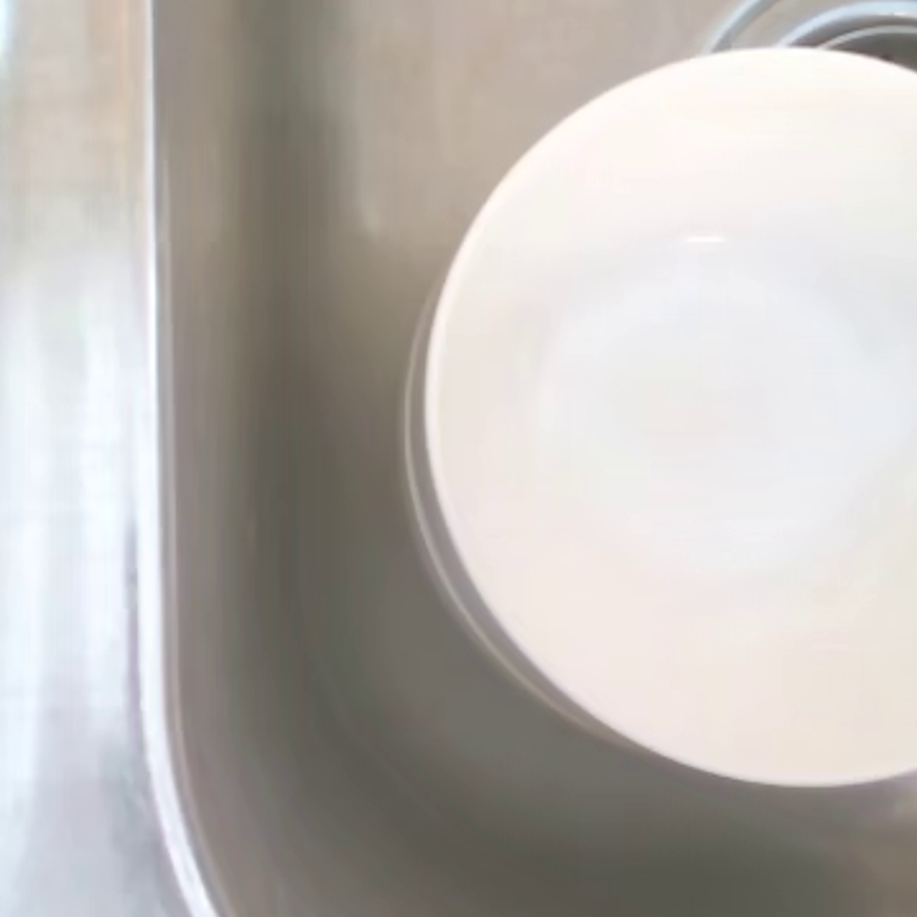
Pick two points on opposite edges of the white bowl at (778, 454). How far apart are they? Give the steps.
Real span ≈ 14.7 cm
Edges: (775, 52), (775, 783)
Span in pixels = 783 - 52 = 731 px
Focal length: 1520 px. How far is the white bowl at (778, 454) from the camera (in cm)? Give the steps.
Distance = focal length · real span / span in pixels = 1520 · 14.7 / 731 = 30.6 cm
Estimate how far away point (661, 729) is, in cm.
30.9
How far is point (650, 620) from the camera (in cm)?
32.1
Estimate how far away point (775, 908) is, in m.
0.39
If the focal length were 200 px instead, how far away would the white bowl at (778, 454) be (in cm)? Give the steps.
Distance = focal length · real span / span in pixels = 200 · 14.7 / 731 = 4.0 cm
